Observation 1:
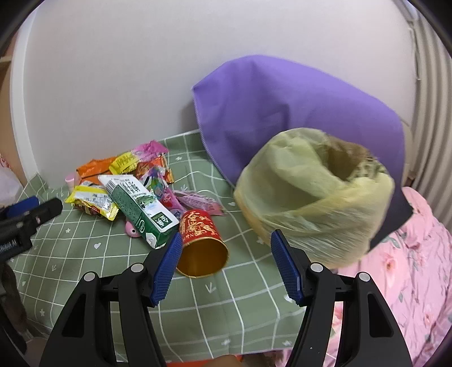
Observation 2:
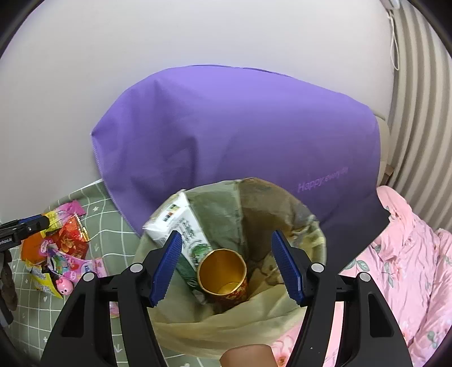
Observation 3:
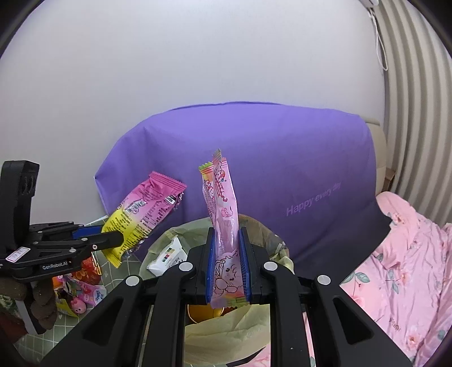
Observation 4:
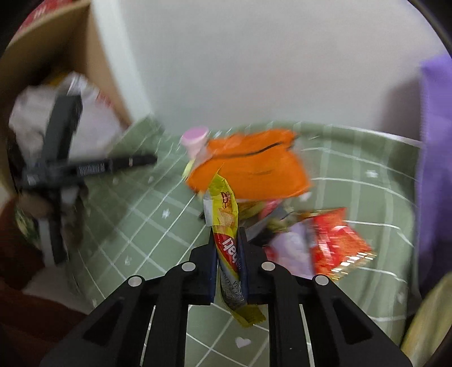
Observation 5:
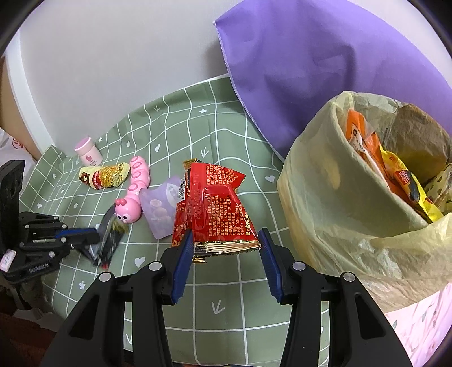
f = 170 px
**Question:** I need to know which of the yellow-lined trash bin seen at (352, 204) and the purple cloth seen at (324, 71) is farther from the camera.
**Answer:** the purple cloth

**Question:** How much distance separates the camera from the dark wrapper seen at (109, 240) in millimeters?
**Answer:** 187 millimetres

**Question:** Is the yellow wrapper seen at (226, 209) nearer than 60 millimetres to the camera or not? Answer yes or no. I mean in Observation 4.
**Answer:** no

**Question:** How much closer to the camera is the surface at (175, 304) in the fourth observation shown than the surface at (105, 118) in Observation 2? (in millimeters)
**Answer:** 198 millimetres

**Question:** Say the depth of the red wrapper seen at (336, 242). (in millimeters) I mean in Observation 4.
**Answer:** 146 millimetres

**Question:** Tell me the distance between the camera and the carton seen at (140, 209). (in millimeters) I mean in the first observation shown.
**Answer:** 235 millimetres

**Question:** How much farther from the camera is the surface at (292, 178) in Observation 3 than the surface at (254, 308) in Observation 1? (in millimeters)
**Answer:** 240 millimetres

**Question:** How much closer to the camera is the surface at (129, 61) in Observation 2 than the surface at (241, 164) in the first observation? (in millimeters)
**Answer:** 164 millimetres

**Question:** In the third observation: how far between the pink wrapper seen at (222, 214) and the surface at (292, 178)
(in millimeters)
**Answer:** 354 millimetres

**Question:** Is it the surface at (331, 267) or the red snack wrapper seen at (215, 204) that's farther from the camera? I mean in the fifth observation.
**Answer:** the red snack wrapper seen at (215, 204)

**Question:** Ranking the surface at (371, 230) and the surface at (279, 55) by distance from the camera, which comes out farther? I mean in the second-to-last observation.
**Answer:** the surface at (279, 55)

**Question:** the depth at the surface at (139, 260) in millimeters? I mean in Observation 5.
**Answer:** 182 millimetres

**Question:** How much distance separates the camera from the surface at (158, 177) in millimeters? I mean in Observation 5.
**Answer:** 269 millimetres

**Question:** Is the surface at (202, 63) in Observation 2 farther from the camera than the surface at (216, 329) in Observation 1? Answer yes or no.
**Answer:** yes

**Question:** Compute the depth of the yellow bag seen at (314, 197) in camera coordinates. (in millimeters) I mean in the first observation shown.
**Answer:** 172 millimetres

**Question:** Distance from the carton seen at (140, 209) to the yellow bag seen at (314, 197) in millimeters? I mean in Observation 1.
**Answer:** 230 millimetres

